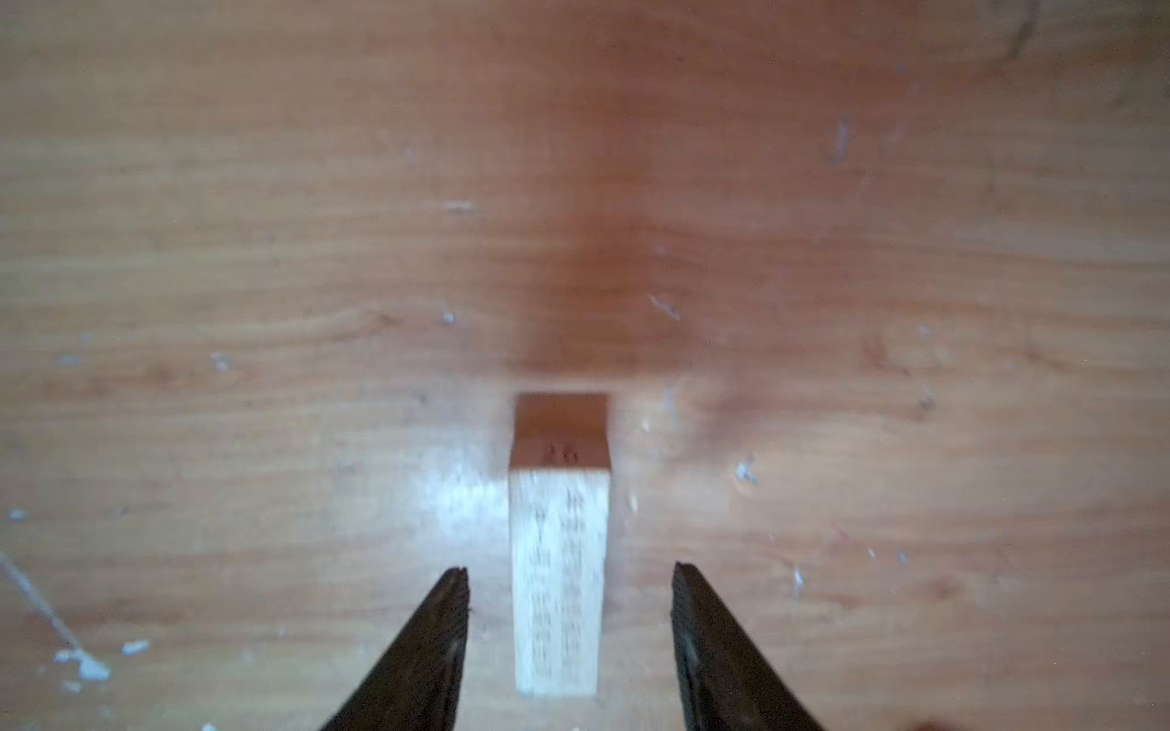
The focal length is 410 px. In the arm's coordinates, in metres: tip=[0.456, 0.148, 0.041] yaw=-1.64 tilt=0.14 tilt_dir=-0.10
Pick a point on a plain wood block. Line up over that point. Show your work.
Plain wood block: at (556, 570)
Spot straight below the gripper: (576, 561)
Offset right in the image ≈ -0.006 m
Offset up in the image ≈ -0.003 m
Image right, in the arm's axes = (cos(yaw), sin(yaw)) = (cos(-1.64), sin(-1.64)) = (-0.069, -0.998)
Image up, in the arm's axes = (-sin(yaw), cos(yaw)) = (0.998, -0.069)
Move = offset right × image right + offset up × image up = -0.006 × (-0.069, -0.998) + (-0.003) × (0.998, -0.069) = (-0.003, 0.006) m
Goal = tip + move = (0.456, 0.148) + (-0.003, 0.006) = (0.453, 0.154) m
Length of the move = √((-0.003)² + 0.006²) = 0.007 m
Lined up before moving (within 0.02 m)? 0.007 < 0.02, so yes
